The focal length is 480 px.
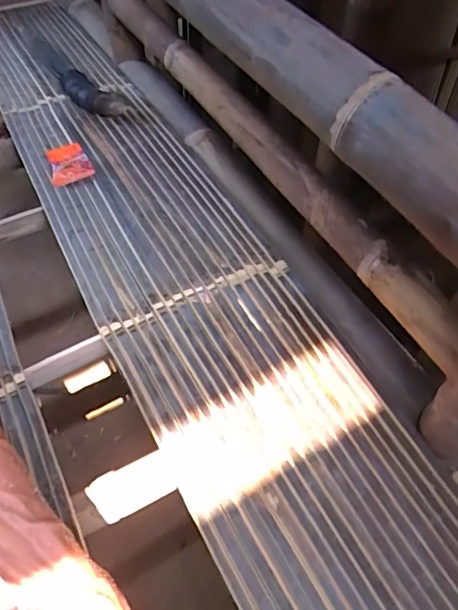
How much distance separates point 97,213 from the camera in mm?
608

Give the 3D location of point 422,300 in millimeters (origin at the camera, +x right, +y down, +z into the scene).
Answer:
(160, -3, 389)

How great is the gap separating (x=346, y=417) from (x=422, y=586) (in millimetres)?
144

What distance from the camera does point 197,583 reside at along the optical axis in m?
0.68

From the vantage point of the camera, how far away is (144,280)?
544 mm

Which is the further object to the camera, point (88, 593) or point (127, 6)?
point (127, 6)

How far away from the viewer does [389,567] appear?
37.6 centimetres

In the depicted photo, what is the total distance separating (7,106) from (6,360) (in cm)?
46.9

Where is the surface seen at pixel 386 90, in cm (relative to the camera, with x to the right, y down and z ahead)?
(11.2, -15.2, 33.4)

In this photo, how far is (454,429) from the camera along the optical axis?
38.4 centimetres

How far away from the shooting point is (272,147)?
513mm

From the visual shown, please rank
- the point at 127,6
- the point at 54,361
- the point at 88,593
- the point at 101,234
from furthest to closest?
1. the point at 127,6
2. the point at 101,234
3. the point at 54,361
4. the point at 88,593

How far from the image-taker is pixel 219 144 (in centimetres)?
68.3

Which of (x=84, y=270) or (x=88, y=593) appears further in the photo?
(x=84, y=270)

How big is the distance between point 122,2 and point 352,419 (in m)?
0.69

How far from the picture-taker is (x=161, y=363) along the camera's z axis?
0.48m

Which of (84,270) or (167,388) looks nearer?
(167,388)

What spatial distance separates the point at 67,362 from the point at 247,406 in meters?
0.20

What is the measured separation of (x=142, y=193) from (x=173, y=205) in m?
0.04

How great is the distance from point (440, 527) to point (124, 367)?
32.0cm

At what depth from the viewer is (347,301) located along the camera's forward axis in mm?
527

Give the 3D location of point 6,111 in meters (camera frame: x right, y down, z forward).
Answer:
(-0.348, -0.302, 0.752)

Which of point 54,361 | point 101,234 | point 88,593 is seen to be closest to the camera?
point 88,593
